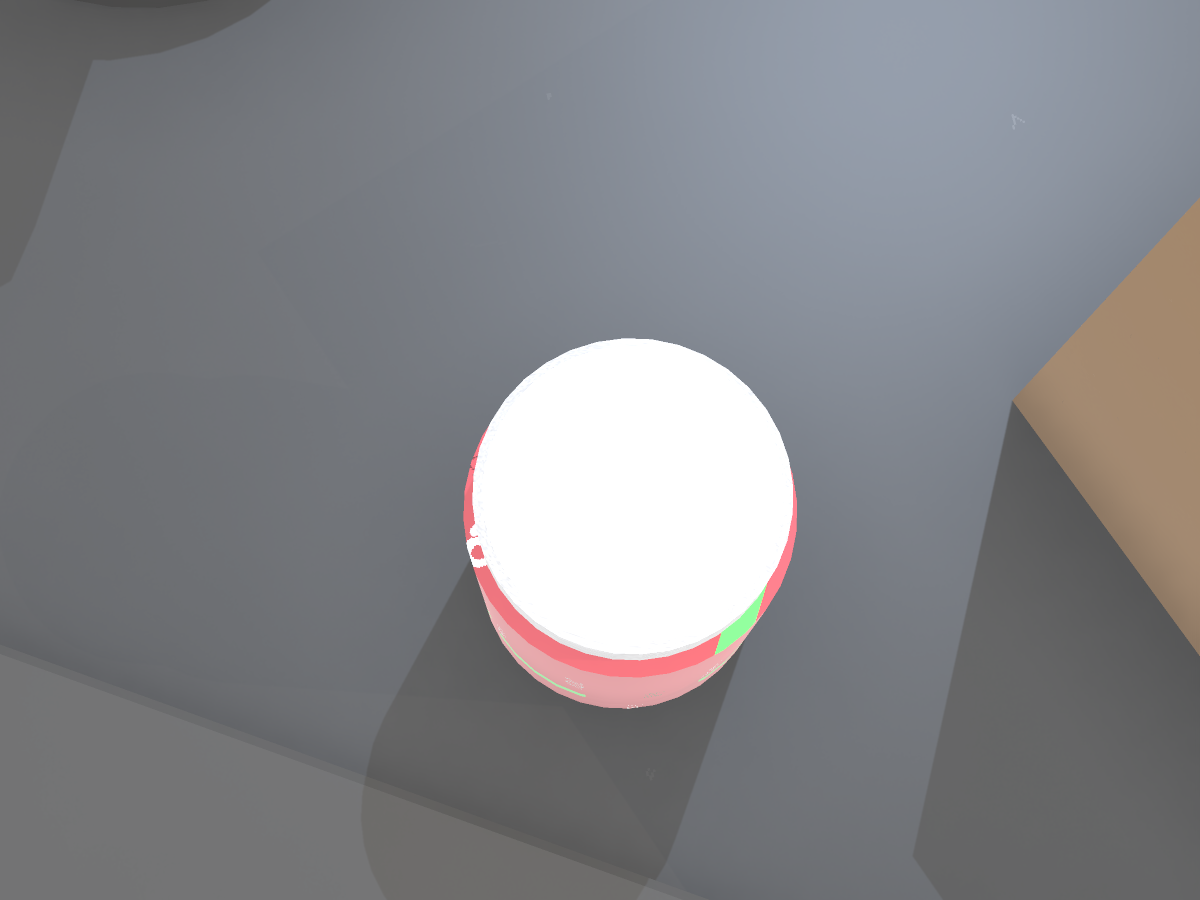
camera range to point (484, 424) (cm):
50
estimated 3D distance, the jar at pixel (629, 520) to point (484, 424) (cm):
12
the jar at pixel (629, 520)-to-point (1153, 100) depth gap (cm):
13
